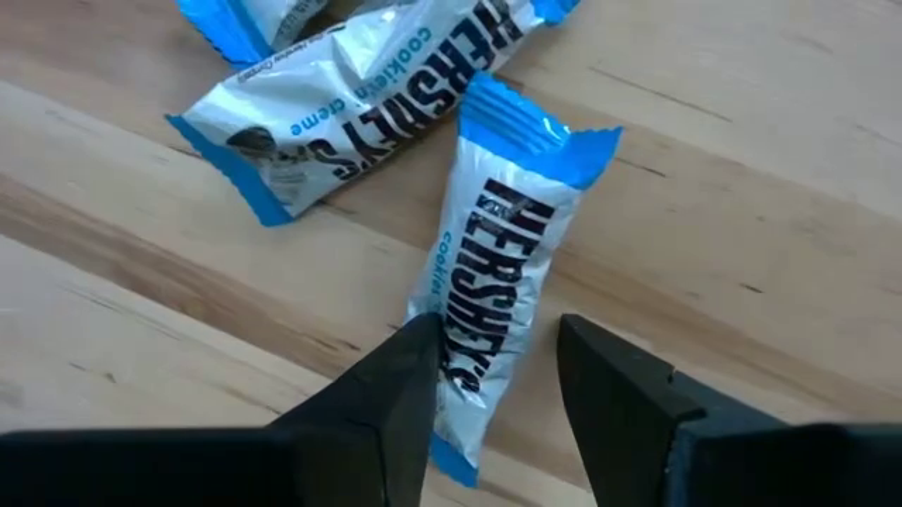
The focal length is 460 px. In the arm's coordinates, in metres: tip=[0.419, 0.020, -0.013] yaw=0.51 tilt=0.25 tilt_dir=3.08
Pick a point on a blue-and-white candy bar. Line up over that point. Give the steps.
Blue-and-white candy bar: at (491, 275)
Where the gripper would land: (504, 331)
Gap right in the image ≈ -0.001 m
Gap up in the image ≈ 0.019 m
Image right, in the arm's axes = (cos(yaw), sin(yaw)) = (cos(0.51), sin(0.51)) = (0.873, 0.488)
Image up, in the arm's axes = (-sin(yaw), cos(yaw)) = (-0.488, 0.873)
Move = gap right · image right + gap up · image up = -0.001 · (0.873, 0.488) + 0.019 · (-0.488, 0.873) = (-0.010, 0.016) m
Target = tip + move = (0.419, 0.020) + (-0.010, 0.016) = (0.409, 0.036) m
Distance to move = √((-0.010)² + 0.016²) = 0.019 m
Lined up to begin with (within 0.02 m)? 0.019 < 0.02, so yes
